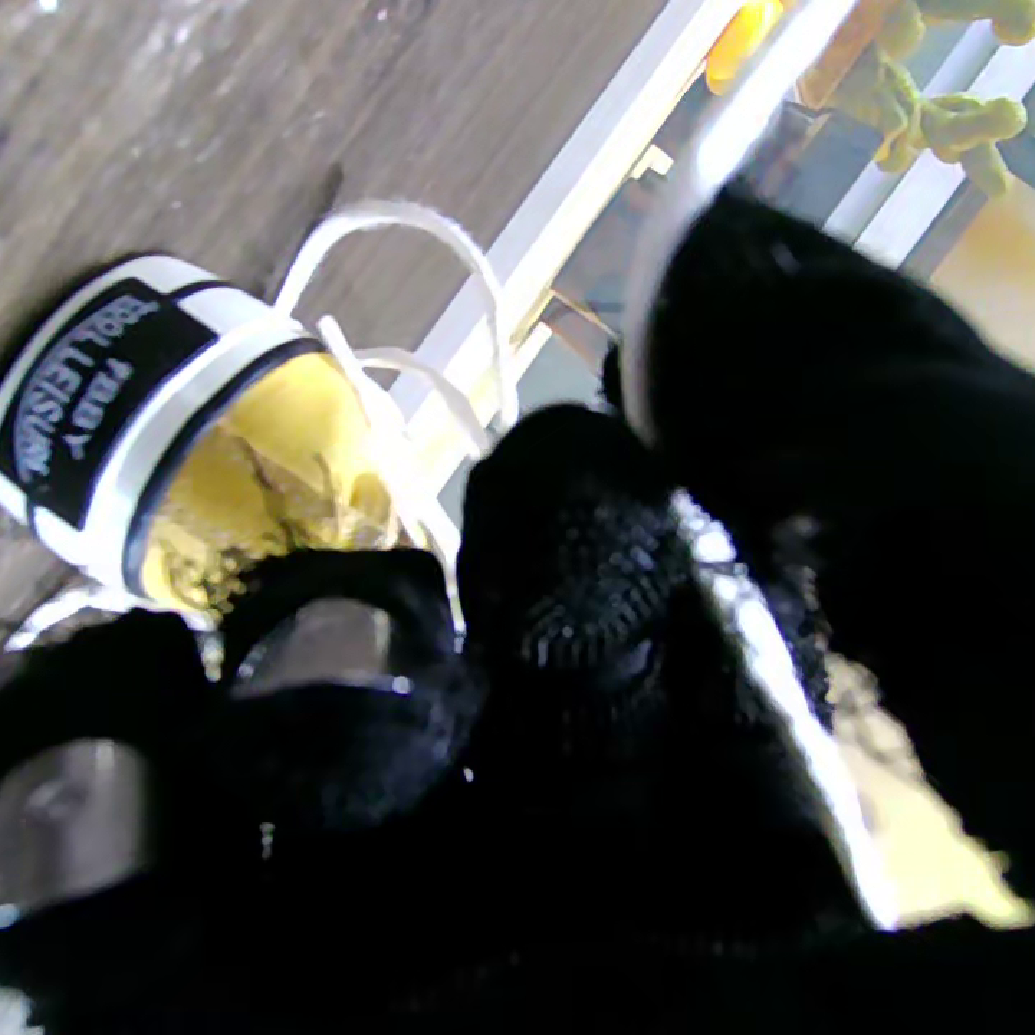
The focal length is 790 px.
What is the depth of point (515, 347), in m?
0.436
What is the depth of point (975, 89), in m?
0.427
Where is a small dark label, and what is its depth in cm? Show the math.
Pixel: (131, 335)
Edges: (24, 490), (163, 295)
Apparent size = sqrt((163 - 24)^2 + (490 - 295)^2) = 239 px
True size ≈ 4.3 cm
Distance = focal length * true size / apparent size = 790 * 4.3 / 239 = 14.2 cm
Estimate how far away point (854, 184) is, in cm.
43.0
